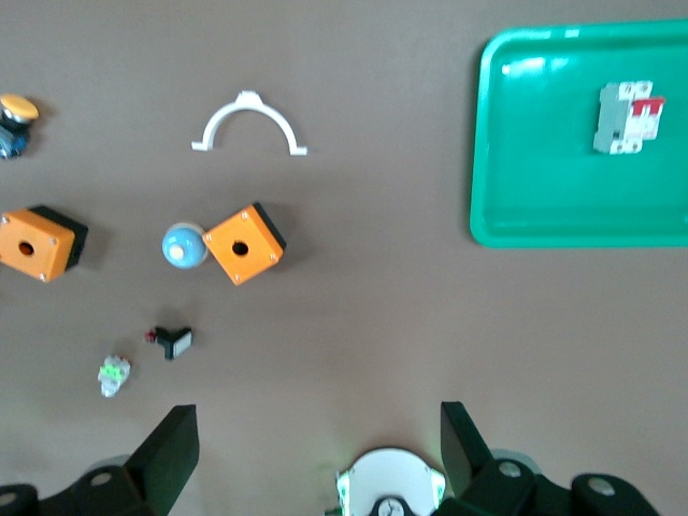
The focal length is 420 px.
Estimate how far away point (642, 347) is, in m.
0.62
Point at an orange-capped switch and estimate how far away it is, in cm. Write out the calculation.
Position in the image: (247, 244)
Opposite edges: (219, 261), (274, 227)
Size in the image = sqrt((274 - 219)**2 + (261 - 227)**2) = 65 px
Actual size ~ 8.7 cm
Distance = focal length * actual size / size in the image = 420 * 8.7 / 65 = 56.2 cm
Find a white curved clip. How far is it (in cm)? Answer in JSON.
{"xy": [249, 101], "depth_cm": 52.5}
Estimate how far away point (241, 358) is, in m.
0.67
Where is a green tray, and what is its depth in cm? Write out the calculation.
Position in the image: (548, 190)
Opposite edges: (578, 26), (578, 245)
Size in the image = 245 - 26 = 219 px
Actual size ~ 26.2 cm
Distance = focal length * actual size / size in the image = 420 * 26.2 / 219 = 50.2 cm
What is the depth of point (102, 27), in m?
0.52
